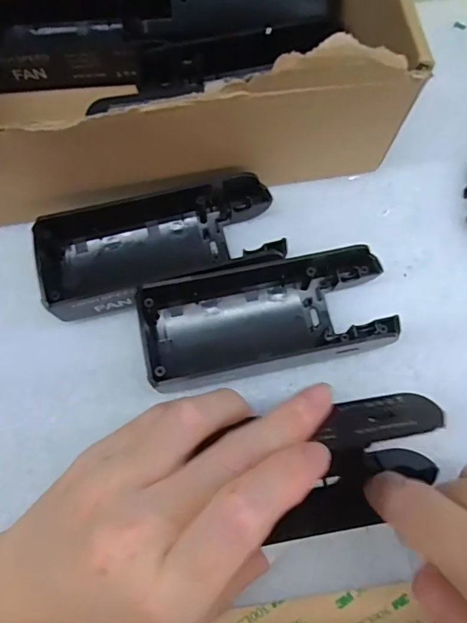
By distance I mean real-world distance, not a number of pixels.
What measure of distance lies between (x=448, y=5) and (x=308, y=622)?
0.336 meters

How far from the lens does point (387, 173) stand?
0.808 feet

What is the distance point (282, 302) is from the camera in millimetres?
221

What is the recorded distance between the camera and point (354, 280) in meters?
0.215

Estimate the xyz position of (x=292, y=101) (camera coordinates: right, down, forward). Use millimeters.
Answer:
(23, -82, 182)

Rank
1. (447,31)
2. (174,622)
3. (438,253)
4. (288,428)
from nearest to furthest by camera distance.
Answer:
(174,622) → (288,428) → (438,253) → (447,31)

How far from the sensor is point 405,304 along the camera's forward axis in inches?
8.87

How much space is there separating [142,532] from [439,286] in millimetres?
173

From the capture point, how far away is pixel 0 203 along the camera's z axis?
0.215 metres

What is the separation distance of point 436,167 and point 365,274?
0.267 feet

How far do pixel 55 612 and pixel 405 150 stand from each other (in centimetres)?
25.5

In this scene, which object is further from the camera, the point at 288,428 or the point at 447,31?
the point at 447,31

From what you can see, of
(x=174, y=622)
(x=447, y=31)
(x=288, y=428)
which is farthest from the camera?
(x=447, y=31)

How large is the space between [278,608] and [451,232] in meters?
0.188

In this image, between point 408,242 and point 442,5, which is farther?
point 442,5

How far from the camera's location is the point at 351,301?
0.225 meters

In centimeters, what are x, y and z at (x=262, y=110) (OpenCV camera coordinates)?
(1.1, -7.9, 18.3)

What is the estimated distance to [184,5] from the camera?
0.236 metres

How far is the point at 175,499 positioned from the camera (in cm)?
14.0

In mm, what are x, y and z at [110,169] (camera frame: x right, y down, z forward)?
(-52, -60, 198)

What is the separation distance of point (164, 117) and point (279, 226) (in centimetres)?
8.2

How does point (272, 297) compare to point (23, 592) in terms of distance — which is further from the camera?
point (272, 297)

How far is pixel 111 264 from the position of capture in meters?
0.227
